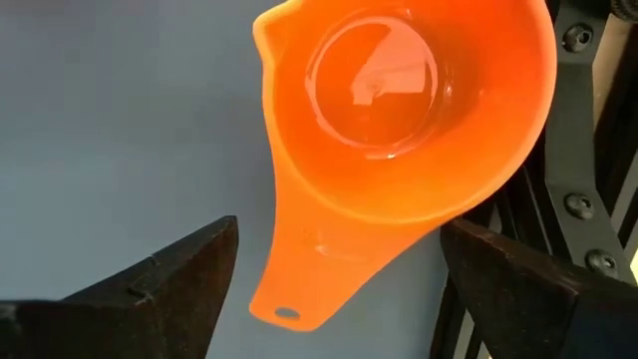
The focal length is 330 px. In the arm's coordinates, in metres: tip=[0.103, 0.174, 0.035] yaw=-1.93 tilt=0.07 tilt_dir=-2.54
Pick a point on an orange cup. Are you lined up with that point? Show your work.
Orange cup: at (409, 81)
Spot straight below the gripper: (344, 237)
Offset right in the image ≈ 0.028 m
Offset up in the image ≈ 0.047 m
Image right, in the arm's axes = (cos(yaw), sin(yaw)) = (cos(-1.93), sin(-1.93)) = (-0.352, -0.936)
Image up, in the arm's axes = (-sin(yaw), cos(yaw)) = (0.936, -0.352)
Move = offset right * image right + offset up * image up = 0.028 * (-0.352, -0.936) + 0.047 * (0.936, -0.352) = (0.034, -0.043) m
Goal = tip + move = (0.103, 0.174) + (0.034, -0.043) = (0.137, 0.131) m
Distance to move = sqrt(0.034^2 + (-0.043)^2) = 0.055 m
Lined up (within 0.02 m)? 0.055 >= 0.02, so no
